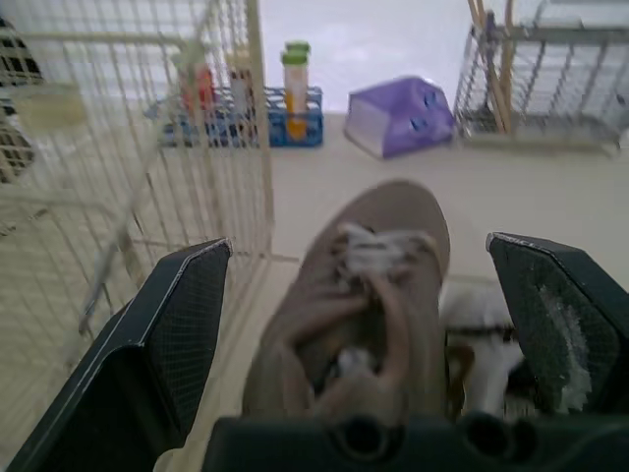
measured depth of the point at 374,131: 484 mm
camera proximity the point at 527,109 vs the point at 589,30: the point at 589,30
foreground pick, the point at 187,349 vs the point at 580,97: the point at 187,349
